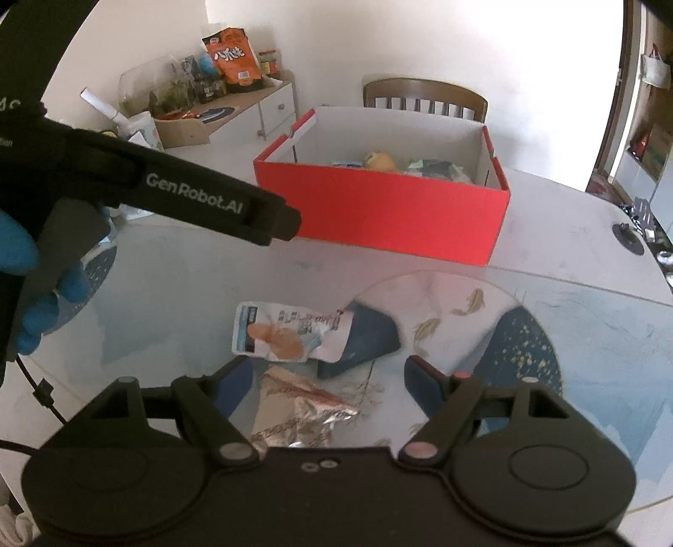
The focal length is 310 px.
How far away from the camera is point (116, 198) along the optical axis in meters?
0.073

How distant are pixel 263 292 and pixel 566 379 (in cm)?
33.9

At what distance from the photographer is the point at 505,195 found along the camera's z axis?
263 mm

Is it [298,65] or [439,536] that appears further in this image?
[298,65]

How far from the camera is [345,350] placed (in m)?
0.287

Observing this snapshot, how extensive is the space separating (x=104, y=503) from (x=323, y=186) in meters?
0.326

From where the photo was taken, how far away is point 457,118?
39.4 centimetres

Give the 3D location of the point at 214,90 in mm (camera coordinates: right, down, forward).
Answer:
(-410, -699, 898)

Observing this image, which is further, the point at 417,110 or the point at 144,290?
the point at 417,110

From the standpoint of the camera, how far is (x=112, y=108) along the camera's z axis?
503mm

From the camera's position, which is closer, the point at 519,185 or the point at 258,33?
the point at 519,185

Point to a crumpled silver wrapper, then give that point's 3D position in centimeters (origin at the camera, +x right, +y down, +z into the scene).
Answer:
(303, 408), at (-1.9, 8.5, 21.0)

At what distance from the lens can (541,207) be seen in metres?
0.422

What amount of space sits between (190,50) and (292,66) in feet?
1.370

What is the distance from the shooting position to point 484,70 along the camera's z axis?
2.682 ft

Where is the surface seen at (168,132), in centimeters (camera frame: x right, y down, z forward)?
(-41.4, -40.0, 65.8)

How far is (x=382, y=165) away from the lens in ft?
1.401

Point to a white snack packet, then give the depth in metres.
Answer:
(286, 333), 0.285 metres

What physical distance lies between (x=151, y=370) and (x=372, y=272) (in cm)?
26.4
